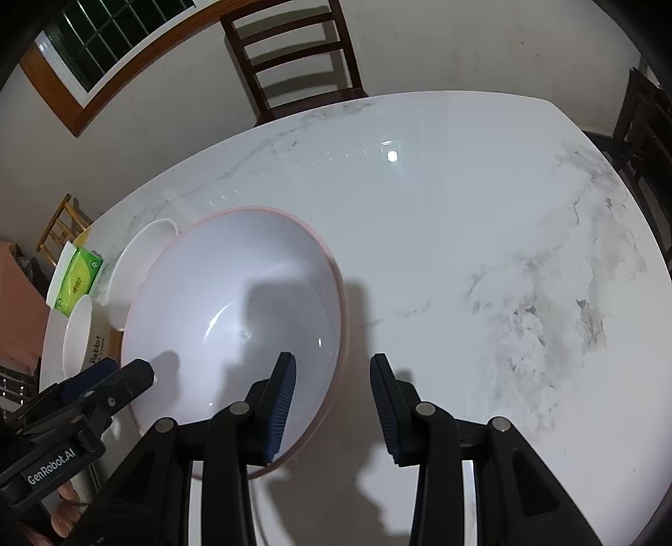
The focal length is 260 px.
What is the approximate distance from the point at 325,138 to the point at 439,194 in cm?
16.9

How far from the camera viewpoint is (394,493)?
127mm

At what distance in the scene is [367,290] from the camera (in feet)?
0.628

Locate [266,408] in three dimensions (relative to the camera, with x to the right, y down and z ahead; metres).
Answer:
(-0.022, 0.039, 0.077)

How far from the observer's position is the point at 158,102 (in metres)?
0.617

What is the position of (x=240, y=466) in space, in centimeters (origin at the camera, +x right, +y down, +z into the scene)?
(-2.4, 4.7, 5.3)

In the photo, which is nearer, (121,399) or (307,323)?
(121,399)

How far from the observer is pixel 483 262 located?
175mm

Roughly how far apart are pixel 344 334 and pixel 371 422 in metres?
0.092

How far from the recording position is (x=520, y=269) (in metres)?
0.164

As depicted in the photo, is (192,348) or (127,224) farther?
(127,224)

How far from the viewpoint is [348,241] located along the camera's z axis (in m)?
0.214

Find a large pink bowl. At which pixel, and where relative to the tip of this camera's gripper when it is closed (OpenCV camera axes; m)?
(235, 311), offset (-0.075, -0.020, 0.059)

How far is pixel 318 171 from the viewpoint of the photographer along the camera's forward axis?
0.859ft

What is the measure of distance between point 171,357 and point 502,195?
313 millimetres

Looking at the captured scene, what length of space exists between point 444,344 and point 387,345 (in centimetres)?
4.0

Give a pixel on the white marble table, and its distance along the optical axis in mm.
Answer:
(462, 252), 183 mm

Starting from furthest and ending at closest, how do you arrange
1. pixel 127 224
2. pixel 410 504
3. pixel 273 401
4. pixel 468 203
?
pixel 127 224, pixel 468 203, pixel 410 504, pixel 273 401

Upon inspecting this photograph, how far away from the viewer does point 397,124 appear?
10.62 inches
